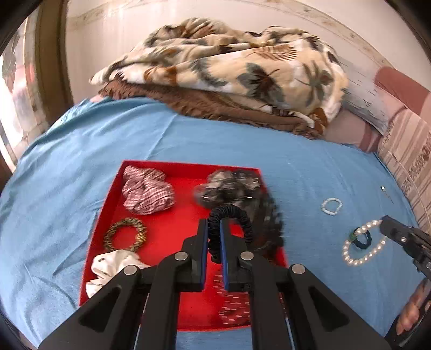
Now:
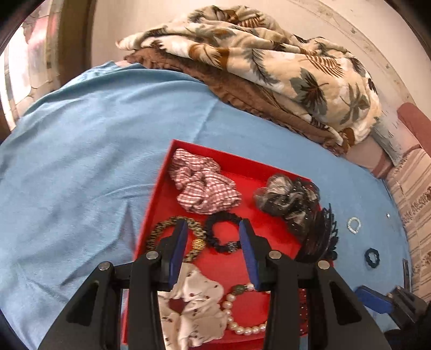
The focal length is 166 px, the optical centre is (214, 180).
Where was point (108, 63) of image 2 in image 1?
[84, 101]
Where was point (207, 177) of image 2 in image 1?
[145, 184]
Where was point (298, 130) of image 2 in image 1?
[262, 124]
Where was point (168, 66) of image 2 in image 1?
[132, 94]
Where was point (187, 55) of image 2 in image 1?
[143, 81]
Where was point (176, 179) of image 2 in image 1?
[123, 190]
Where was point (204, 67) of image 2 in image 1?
[163, 88]
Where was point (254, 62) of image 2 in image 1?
[201, 71]
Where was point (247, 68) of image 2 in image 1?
[195, 79]
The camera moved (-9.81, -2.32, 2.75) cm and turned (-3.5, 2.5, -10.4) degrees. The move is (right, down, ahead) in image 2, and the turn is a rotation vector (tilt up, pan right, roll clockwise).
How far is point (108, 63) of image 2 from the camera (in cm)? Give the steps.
Same point in image 1: (84, 101)
Lens distortion: too large to triangulate
Depth ≈ 37.9 cm
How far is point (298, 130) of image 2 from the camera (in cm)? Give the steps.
Same point in image 1: (262, 124)
Lens distortion: too large to triangulate
Depth ≈ 44.6 cm
